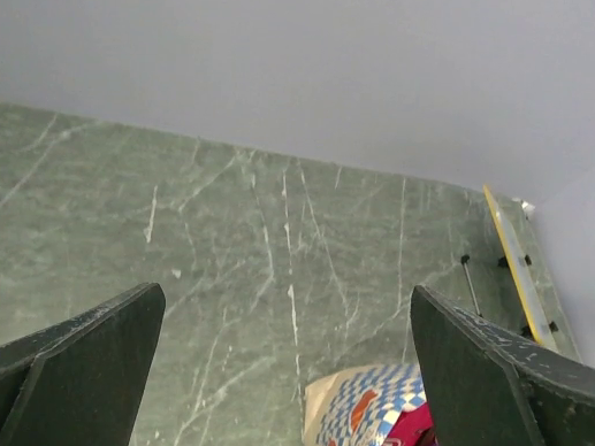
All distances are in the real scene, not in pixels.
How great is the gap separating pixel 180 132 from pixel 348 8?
35.8 cm

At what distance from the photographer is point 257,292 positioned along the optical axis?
0.69 metres

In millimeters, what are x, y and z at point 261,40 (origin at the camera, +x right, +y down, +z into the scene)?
(-52, -268, 672)

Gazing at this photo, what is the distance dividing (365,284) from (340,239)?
9.2 cm

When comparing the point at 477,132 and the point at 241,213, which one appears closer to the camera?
the point at 241,213

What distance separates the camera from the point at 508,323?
84.5 centimetres

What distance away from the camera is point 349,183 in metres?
0.89

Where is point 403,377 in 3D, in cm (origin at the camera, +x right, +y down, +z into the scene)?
(10.9, 16.0, 45.7)

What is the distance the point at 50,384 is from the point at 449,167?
95.8cm

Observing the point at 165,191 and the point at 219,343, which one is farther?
the point at 165,191

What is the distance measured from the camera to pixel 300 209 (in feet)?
2.67

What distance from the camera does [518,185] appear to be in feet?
3.34

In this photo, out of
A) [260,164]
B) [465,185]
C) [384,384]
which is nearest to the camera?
[384,384]

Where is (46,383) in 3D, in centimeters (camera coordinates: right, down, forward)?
(-4.5, 2.9, 8.0)

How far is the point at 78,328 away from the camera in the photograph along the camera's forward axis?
9.9cm

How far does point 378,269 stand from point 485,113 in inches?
13.61

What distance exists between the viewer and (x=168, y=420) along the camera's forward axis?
0.56 m

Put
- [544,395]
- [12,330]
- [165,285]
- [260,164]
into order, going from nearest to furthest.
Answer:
1. [544,395]
2. [12,330]
3. [165,285]
4. [260,164]

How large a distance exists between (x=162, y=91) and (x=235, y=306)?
36.5 centimetres

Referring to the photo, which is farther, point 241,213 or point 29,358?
point 241,213

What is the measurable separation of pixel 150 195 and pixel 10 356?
2.178 ft

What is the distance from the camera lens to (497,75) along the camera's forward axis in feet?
2.45

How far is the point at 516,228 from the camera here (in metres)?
1.01
